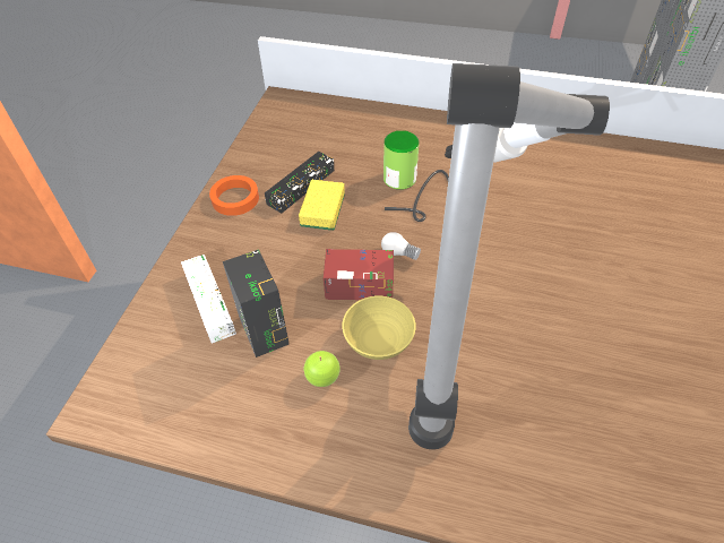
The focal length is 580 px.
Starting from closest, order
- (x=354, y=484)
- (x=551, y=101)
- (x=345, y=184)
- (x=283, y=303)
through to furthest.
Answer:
(x=551, y=101), (x=354, y=484), (x=283, y=303), (x=345, y=184)

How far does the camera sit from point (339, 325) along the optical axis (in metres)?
1.058

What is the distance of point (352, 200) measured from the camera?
1.267 m

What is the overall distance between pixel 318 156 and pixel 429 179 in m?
0.254

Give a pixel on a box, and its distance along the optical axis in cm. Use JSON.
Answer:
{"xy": [257, 302], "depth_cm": 91.0}

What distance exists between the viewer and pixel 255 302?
2.977 ft

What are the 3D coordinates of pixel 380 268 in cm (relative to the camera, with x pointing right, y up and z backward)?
(3.4, 0.5, -105.8)

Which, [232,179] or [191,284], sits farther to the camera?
[232,179]

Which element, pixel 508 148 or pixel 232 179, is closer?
pixel 508 148

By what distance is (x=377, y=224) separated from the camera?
122.0cm

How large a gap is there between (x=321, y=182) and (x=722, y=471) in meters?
0.886

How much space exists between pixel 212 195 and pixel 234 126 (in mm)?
1534

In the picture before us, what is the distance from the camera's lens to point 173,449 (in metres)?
0.911

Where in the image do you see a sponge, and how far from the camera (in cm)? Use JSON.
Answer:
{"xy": [321, 205], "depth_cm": 121.0}

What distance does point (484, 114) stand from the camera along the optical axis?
514 mm

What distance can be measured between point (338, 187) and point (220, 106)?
1.758m

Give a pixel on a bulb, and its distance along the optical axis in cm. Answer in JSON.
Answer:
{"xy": [399, 246], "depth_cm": 113.1}

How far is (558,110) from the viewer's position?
66.2 cm

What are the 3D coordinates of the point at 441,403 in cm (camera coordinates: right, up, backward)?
(11.3, -18.6, -82.1)

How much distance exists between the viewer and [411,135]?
1.235 meters
